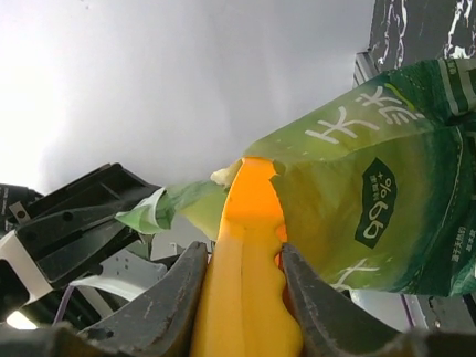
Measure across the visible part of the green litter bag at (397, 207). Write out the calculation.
Real size: about 13.9 cm
Edge pixels: (356, 88), (427, 294)
Size in the image = sqrt((427 - 356)^2 + (294 - 88)^2) = 218 px
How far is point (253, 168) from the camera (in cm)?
18.5
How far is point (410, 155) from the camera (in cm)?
22.7
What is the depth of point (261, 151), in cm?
20.5
